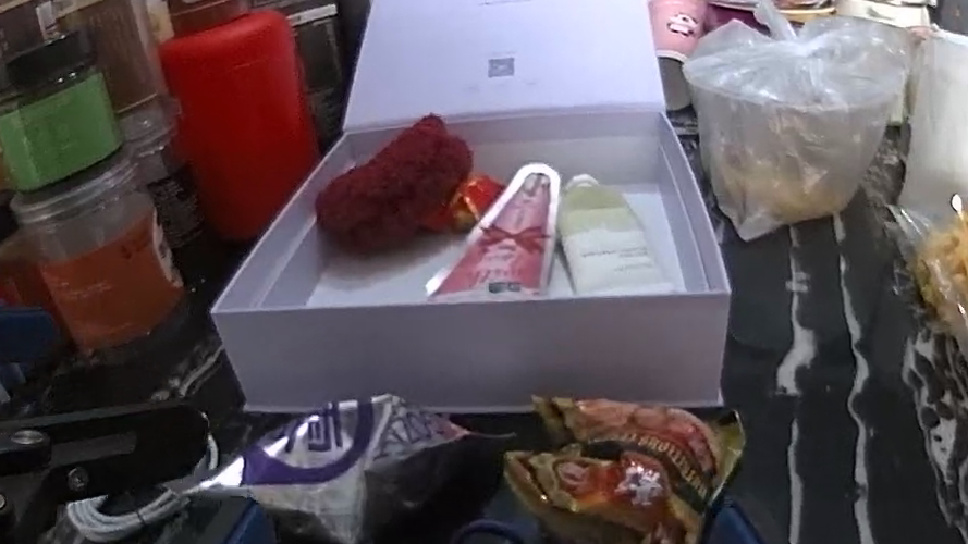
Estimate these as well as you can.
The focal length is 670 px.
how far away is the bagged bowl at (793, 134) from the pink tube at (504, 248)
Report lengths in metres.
0.179 m
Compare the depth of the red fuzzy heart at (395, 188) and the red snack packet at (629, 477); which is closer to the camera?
the red snack packet
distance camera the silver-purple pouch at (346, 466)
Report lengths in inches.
9.4 in
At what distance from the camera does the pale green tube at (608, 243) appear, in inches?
14.5 in
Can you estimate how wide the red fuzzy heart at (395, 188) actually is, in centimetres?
4.8 cm
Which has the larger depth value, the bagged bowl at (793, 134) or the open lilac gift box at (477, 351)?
the bagged bowl
